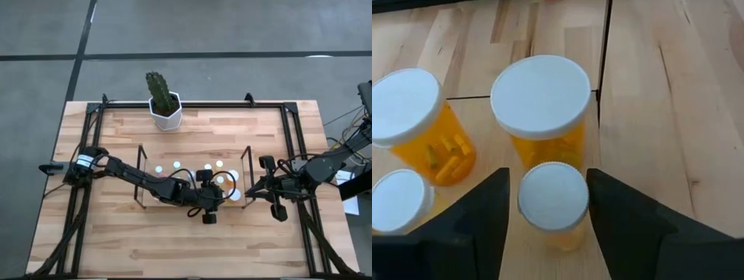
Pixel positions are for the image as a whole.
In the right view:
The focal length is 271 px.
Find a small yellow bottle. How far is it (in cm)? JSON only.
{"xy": [553, 198], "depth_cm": 9.8}
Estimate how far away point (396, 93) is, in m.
0.134
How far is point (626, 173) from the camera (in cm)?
20.5
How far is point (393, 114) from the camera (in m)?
0.127
